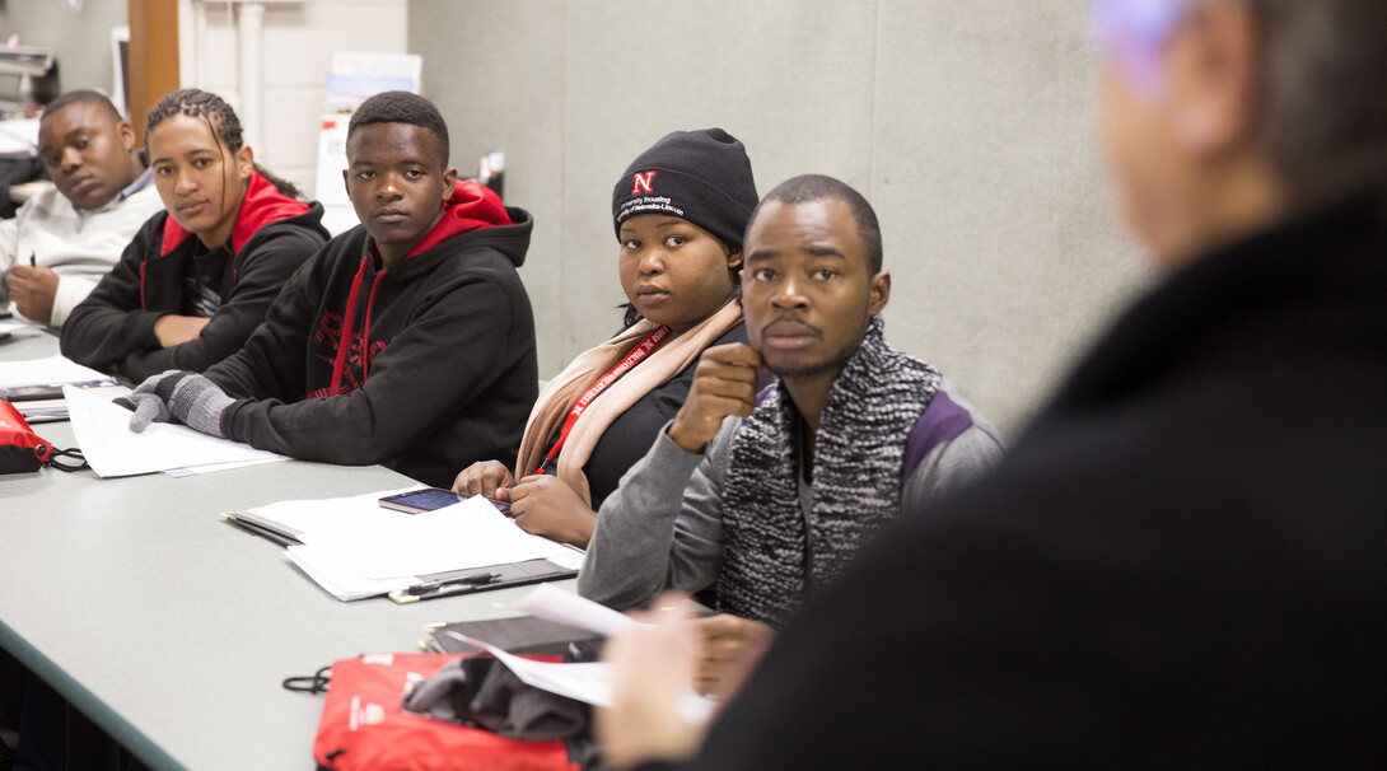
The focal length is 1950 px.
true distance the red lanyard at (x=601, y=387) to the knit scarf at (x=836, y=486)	0.65 metres
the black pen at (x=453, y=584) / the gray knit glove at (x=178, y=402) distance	0.84 metres
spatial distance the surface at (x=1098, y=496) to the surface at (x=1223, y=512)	0.07 metres
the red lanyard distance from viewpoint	2.56 metres
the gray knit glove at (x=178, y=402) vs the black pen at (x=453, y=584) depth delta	0.66 metres
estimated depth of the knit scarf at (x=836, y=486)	1.98 metres
